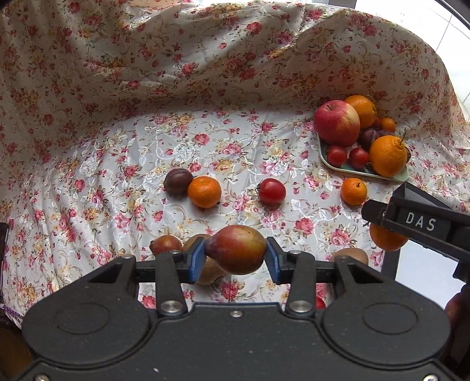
<question>Judging by the image, how wide do you think the tomato at (271, 191) is (mm)?</question>
<answer>35</answer>
